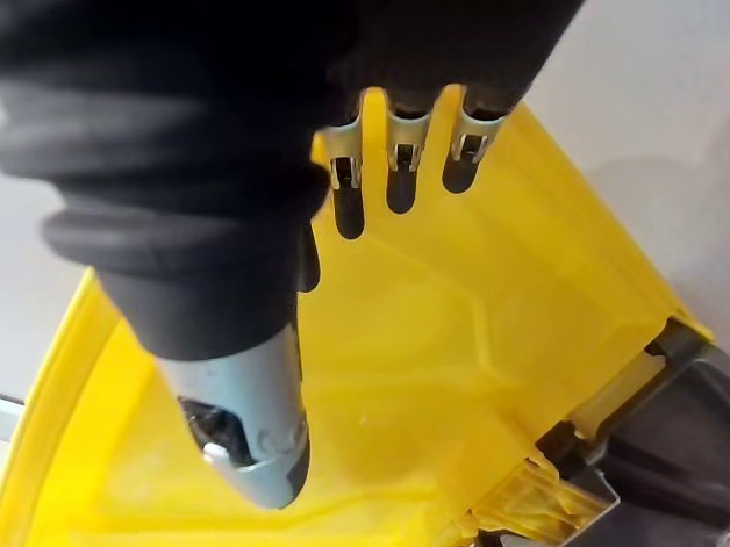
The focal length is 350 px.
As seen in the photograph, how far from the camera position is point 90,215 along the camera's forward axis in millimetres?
46

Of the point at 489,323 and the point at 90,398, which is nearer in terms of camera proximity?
the point at 90,398

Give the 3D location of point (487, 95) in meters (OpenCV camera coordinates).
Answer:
(0.031, -0.046, 0.093)

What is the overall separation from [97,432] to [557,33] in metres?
0.255

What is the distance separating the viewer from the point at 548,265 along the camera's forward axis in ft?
0.731

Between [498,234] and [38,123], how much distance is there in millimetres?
202

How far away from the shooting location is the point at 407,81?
0.214ft

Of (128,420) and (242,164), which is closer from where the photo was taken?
(242,164)

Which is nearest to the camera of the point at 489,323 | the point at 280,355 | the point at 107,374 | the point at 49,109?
the point at 49,109

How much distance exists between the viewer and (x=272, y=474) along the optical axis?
0.222 ft

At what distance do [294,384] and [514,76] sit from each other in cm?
7.3

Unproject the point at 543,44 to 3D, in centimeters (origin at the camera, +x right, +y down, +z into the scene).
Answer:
(3.1, -3.9, 6.3)

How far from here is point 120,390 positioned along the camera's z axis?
0.178 meters

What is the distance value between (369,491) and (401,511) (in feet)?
0.112

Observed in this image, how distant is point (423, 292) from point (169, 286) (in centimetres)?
17.6

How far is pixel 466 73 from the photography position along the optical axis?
0.066m

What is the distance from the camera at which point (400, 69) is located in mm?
62

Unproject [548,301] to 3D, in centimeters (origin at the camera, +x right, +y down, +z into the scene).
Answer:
(11.8, 1.8, 23.2)

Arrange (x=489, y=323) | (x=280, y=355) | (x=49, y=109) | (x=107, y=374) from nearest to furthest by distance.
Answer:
(x=49, y=109), (x=280, y=355), (x=107, y=374), (x=489, y=323)

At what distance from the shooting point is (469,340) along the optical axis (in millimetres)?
234

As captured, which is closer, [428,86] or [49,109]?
[49,109]

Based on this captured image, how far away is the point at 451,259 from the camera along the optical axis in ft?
0.678

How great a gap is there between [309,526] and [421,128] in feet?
0.962
